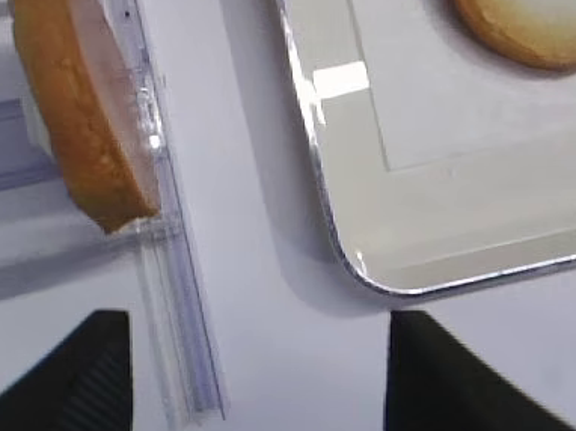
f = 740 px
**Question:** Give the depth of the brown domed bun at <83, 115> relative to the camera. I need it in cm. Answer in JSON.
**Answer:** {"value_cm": 20.3}

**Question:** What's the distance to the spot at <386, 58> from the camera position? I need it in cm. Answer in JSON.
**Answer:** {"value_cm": 31.0}

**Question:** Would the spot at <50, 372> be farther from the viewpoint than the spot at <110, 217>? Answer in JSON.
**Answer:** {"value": false}

